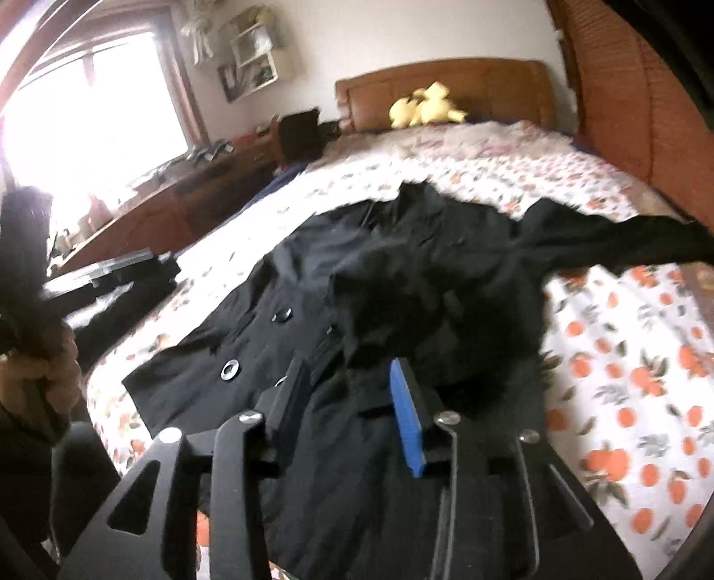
For the spot at pixel (206, 196) and the spot at pixel (440, 321), whose distance to the camera is larger?
1: the spot at pixel (440, 321)
2: the spot at pixel (206, 196)
-> 2
Give me the depth of the spot at pixel (562, 285).
1: 125 mm
2: 268 mm
-> 2
Does the camera see the spot at pixel (408, 136) at a greater distance than the spot at pixel (165, 291)?
1: No
2: Yes
-> 2
If I drew a straight line from the spot at pixel (206, 196) to the spot at pixel (281, 243), how long would it be?
1: 792 mm
2: 537 mm
3: 1169 mm
4: 1726 mm
-> 3
How far does the camera sit from the spot at pixel (281, 243)?
1: 514 mm
2: 301 mm
3: 176 mm
-> 1
